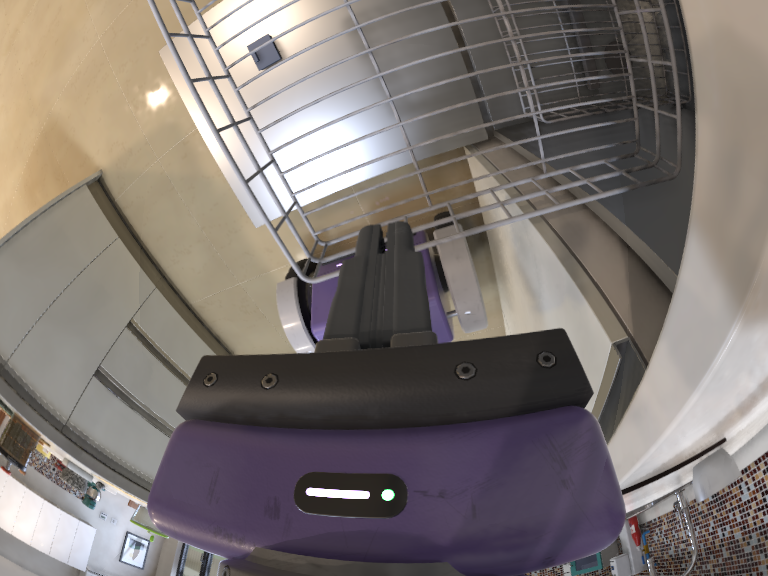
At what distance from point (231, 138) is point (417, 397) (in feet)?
2.66

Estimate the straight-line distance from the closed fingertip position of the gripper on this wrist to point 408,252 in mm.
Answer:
36

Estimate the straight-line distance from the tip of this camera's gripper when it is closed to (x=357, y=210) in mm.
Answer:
850

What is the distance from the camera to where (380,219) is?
0.98 metres

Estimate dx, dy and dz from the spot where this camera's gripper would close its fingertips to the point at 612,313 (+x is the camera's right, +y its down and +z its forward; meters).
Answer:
(0.195, 0.042, 0.066)

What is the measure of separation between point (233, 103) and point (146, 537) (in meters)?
5.36

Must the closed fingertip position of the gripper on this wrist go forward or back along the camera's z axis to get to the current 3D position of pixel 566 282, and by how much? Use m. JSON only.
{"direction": "forward", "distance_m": 0.134}

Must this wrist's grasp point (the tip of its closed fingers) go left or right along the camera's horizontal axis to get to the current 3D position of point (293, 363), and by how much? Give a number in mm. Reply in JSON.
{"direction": "left", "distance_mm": 23}

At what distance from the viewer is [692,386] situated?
0.09 m

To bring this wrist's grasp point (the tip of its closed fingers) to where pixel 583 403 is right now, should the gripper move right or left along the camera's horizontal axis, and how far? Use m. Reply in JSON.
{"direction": "right", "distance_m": 0.038}

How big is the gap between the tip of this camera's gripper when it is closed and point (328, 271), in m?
0.74

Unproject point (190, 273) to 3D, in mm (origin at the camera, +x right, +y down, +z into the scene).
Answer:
(-818, -61, 1142)

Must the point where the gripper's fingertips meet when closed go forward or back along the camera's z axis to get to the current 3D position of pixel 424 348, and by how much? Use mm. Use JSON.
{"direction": "back", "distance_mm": 85}

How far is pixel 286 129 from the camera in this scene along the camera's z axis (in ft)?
2.13

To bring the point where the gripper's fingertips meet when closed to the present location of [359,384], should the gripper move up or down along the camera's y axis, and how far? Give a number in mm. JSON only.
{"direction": "down", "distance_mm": 39}

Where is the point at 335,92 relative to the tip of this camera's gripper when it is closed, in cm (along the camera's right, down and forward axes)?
(-5.4, -18.9, 13.2)

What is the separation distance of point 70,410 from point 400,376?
1.15m

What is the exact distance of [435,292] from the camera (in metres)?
0.71

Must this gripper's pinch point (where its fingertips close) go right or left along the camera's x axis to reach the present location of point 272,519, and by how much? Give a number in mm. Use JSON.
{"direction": "left", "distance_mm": 21}

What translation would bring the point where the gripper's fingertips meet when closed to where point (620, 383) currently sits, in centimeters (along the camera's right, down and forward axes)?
(21.3, 10.6, 6.5)
